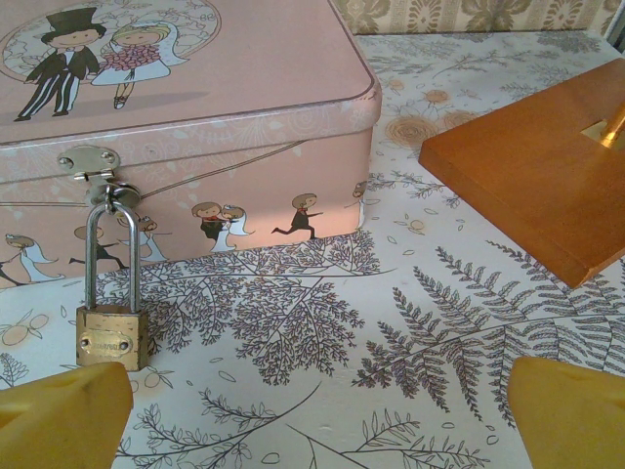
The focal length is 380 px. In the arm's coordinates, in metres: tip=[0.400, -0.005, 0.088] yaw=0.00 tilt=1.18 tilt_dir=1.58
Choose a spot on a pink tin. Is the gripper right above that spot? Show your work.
Pink tin: at (194, 107)
Going straight down, the gripper lands at: (325, 453)
Gap right in the image: about -0.048 m
Gap up in the image: about 0.106 m
Image right, in the arm's axes = (cos(yaw), sin(yaw)) = (cos(0.00), sin(0.00)) = (1.000, 0.000)
Image up, in the arm's axes = (-sin(yaw), cos(yaw)) = (0.000, 1.000)
Move = gap right * image right + gap up * image up = -0.048 * (1.000, 0.000) + 0.106 * (0.000, 1.000) = (-0.048, 0.106) m
New position = tip + move = (0.400, -0.005) + (-0.048, 0.106) = (0.352, 0.101) m
Distance to move = sqrt((-0.048)^2 + 0.106^2) = 0.116 m
Lined up (within 0.02 m)? 0.116 >= 0.02, so no
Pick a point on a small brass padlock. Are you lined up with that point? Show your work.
Small brass padlock: at (112, 336)
Going straight down, the gripper lands at: (325, 453)
Gap right in the image: about -0.089 m
Gap up in the image: about 0.041 m
Image right, in the arm's axes = (cos(yaw), sin(yaw)) = (cos(0.00), sin(0.00)) = (1.000, 0.000)
Image up, in the arm's axes = (-sin(yaw), cos(yaw)) = (0.000, 1.000)
Move = gap right * image right + gap up * image up = -0.089 * (1.000, 0.000) + 0.041 * (0.000, 1.000) = (-0.089, 0.041) m
New position = tip + move = (0.400, -0.005) + (-0.089, 0.041) = (0.311, 0.036) m
Distance to move = sqrt((-0.089)^2 + 0.041^2) = 0.098 m
Lined up (within 0.02 m)? 0.098 >= 0.02, so no
